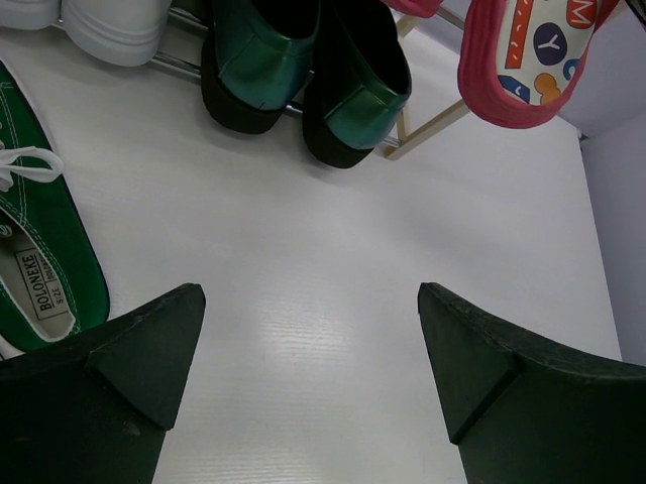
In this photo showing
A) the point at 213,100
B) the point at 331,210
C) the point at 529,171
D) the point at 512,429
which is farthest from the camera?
the point at 529,171

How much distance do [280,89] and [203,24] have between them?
134 mm

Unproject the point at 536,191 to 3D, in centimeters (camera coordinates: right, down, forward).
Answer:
(36.9, -9.9, 68.8)

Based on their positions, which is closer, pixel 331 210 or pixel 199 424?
pixel 199 424

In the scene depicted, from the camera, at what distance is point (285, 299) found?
0.379 metres

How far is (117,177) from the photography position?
326 millimetres

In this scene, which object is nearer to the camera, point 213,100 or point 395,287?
point 213,100

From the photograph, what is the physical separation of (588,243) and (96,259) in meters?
0.807

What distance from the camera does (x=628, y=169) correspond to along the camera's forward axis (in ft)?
2.560

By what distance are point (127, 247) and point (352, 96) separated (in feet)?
0.749

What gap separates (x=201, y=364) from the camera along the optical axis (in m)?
0.323

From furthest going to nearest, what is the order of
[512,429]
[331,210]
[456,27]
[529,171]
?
[529,171] → [456,27] → [331,210] → [512,429]

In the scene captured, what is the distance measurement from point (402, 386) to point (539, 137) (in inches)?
22.98

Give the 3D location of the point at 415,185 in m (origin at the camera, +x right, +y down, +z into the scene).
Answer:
(0.118, -0.083, 0.521)

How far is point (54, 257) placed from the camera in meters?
0.246

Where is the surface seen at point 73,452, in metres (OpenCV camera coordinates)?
(-0.048, 0.039, 0.075)

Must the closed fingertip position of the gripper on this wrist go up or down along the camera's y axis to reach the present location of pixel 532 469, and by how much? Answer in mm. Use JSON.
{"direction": "down", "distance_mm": 26}

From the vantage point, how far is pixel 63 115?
31.6cm

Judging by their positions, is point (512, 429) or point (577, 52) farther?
point (577, 52)

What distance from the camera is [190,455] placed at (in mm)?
301

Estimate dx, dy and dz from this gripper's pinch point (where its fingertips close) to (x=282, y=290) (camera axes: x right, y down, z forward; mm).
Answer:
(-36, 25, 230)

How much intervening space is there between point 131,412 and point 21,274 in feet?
0.747

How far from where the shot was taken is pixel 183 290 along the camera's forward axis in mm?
134

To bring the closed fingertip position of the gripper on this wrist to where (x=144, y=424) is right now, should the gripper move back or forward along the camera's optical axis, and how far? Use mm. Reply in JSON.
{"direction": "back", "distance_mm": 47}

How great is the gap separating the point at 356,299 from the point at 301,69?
0.763 feet

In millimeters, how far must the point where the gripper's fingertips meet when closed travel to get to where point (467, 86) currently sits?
211

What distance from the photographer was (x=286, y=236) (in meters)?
0.398
